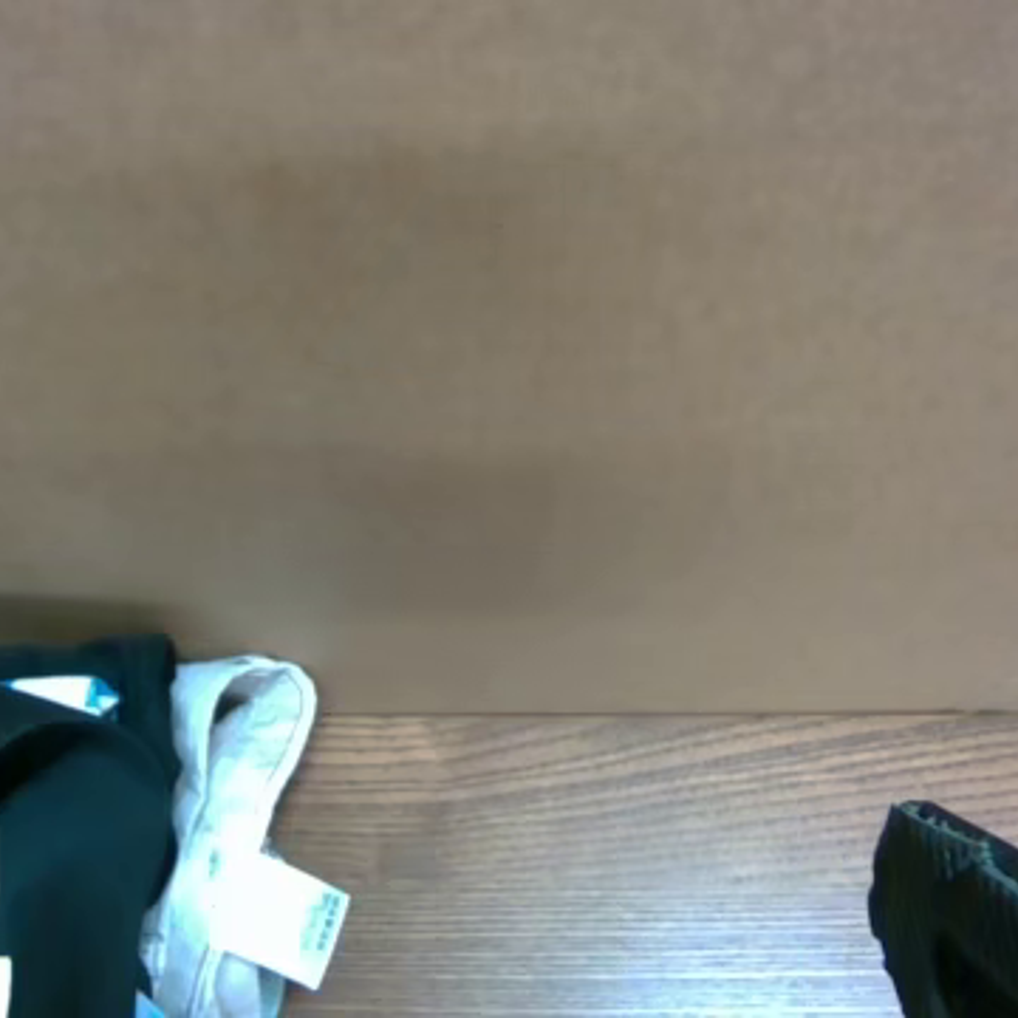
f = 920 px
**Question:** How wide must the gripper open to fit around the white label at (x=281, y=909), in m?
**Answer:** Just about 0.050 m.

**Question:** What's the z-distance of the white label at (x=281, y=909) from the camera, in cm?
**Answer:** That's 36.3 cm.

